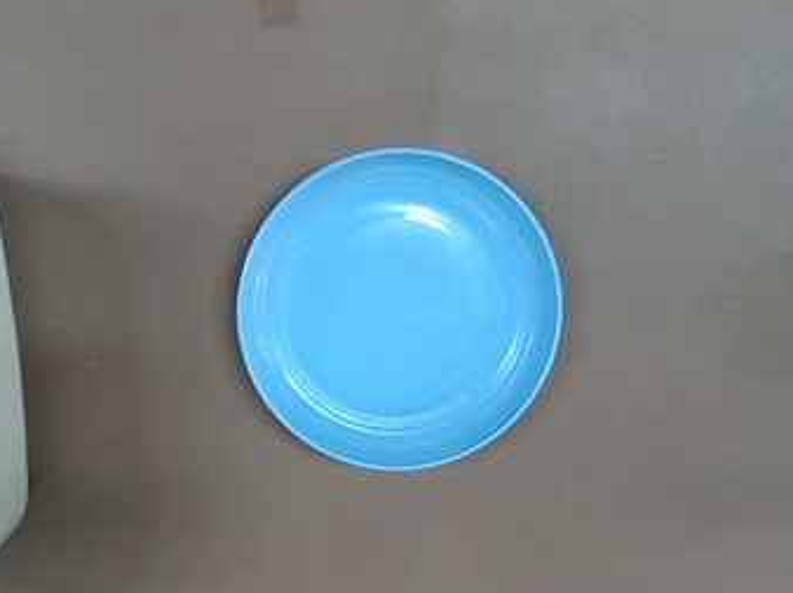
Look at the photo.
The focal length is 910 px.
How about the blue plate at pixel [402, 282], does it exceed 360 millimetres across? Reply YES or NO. NO
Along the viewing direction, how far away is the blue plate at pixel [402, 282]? 56.9 centimetres
